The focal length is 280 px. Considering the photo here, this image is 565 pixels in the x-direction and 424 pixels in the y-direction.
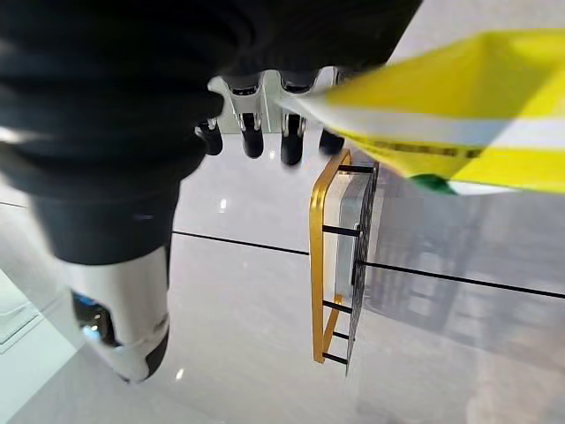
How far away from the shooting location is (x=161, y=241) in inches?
3.00

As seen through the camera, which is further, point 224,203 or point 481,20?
point 224,203

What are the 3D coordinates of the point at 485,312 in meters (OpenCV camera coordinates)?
(0.322, 0.130, 0.412)

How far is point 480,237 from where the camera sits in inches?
14.31

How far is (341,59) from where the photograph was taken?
85mm

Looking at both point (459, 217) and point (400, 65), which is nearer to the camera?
point (400, 65)

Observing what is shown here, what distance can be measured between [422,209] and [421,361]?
323 mm

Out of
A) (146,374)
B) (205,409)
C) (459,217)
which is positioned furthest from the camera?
(205,409)

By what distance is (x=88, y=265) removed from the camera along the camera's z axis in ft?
0.215

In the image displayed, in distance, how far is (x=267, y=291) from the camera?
2.080 feet

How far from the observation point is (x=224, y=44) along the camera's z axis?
0.059 meters

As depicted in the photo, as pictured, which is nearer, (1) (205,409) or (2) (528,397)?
(2) (528,397)

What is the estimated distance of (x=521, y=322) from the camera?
15.43 inches

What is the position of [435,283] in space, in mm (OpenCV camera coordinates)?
(256, 91, 429)

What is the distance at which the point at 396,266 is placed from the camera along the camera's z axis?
0.447m

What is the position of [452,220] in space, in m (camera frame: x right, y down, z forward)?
(0.244, -0.006, 0.370)

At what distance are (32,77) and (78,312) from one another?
0.060 metres

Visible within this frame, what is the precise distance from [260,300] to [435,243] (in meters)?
0.400

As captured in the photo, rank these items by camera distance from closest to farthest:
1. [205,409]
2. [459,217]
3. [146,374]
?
[146,374] < [459,217] < [205,409]

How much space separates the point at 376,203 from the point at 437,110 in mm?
325

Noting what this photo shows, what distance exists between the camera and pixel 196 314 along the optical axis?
856 mm

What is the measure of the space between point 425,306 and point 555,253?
18.6cm

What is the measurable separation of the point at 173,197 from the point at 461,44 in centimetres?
11.7
